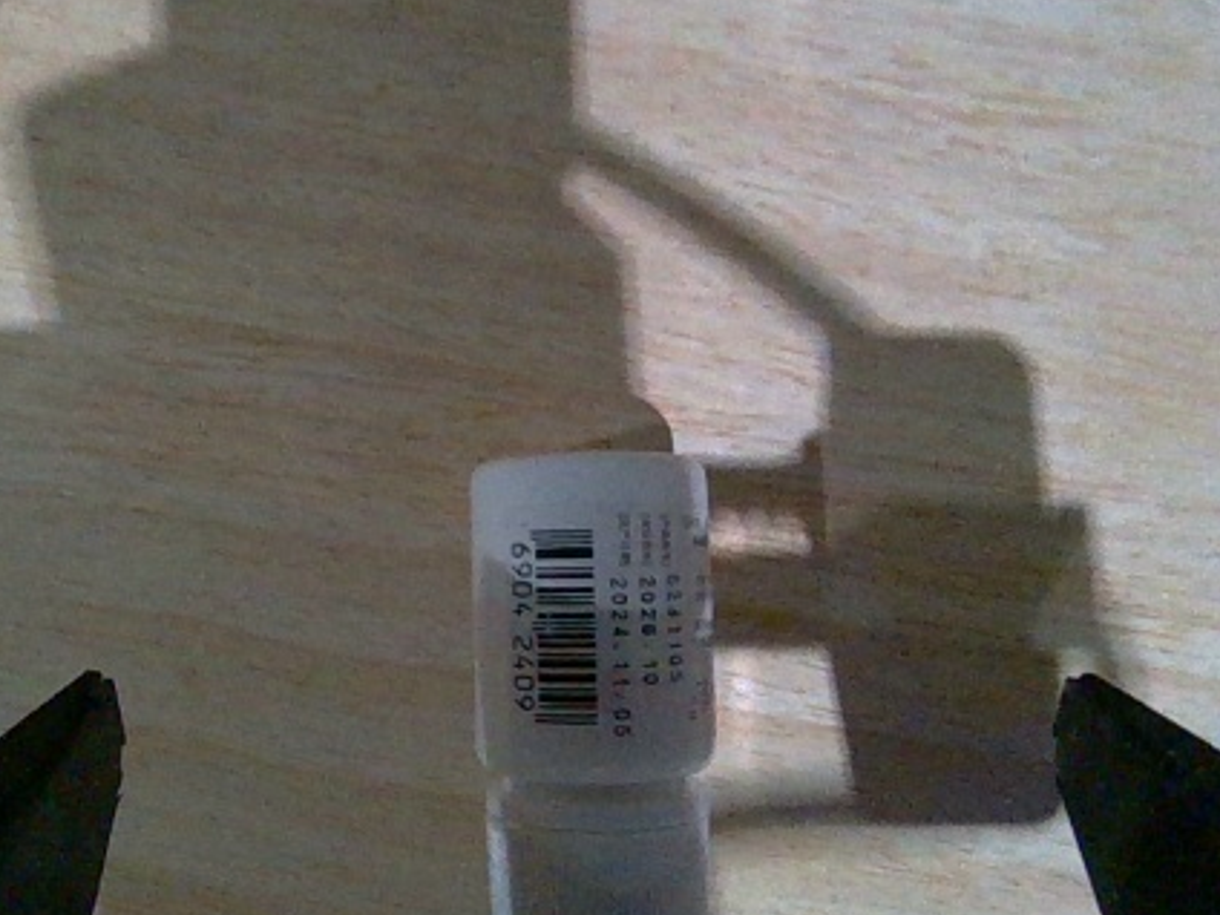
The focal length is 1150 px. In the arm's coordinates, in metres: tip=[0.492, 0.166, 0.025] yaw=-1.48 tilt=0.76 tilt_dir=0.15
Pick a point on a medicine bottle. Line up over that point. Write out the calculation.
Medicine bottle: pixel (597, 697)
Where the gripper would land: (568, 723)
Gap right in the picture ≈ 0.003 m
Gap up in the picture ≈ 0.003 m
Picture right, in the arm's axes = (cos(yaw), sin(yaw)) = (cos(-1.48), sin(-1.48)) = (0.091, -0.996)
Picture up, in the arm's axes = (-sin(yaw), cos(yaw)) = (0.996, 0.091)
Move = gap right × picture right + gap up × picture up = 0.003 × (0.091, -0.996) + 0.003 × (0.996, 0.091) = (0.003, -0.003) m
Goal = tip + move = (0.492, 0.166) + (0.003, -0.003) = (0.495, 0.163) m
Length of the move = √(0.003² + (-0.003)²) = 0.004 m
Lined up already (within 0.02 m)? 0.004 < 0.02, so yes
